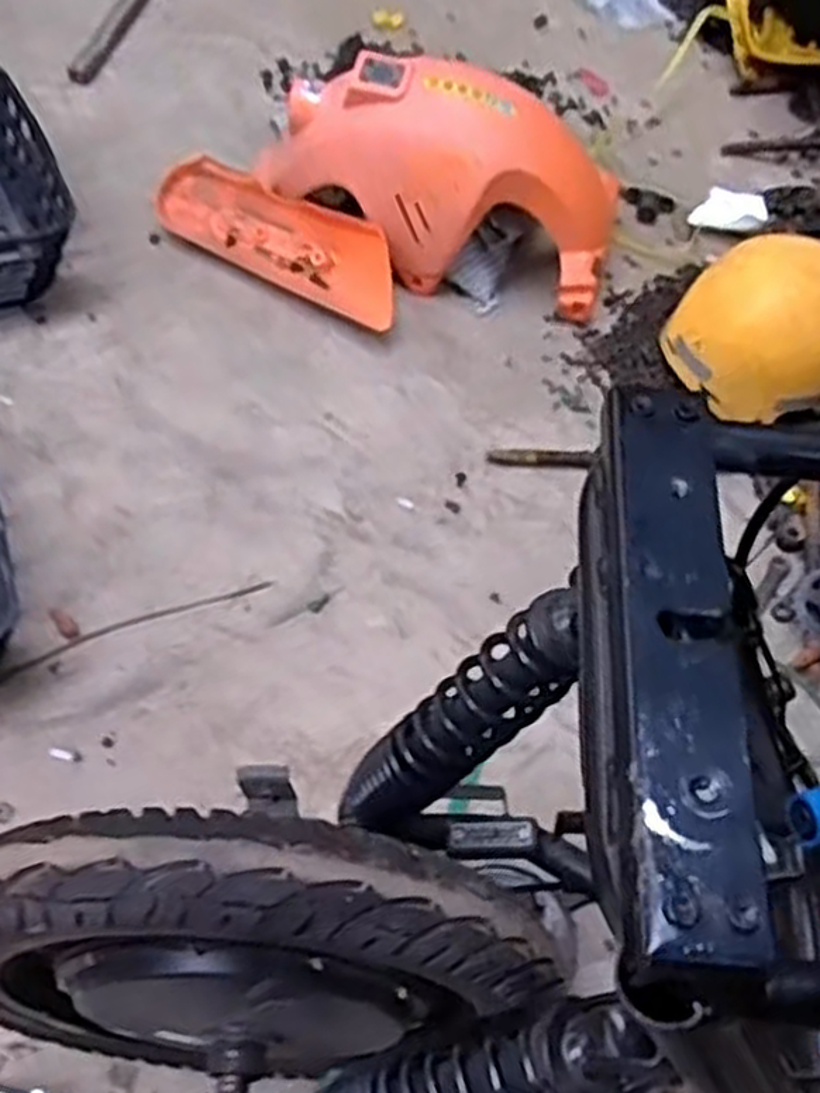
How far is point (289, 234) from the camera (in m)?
1.216
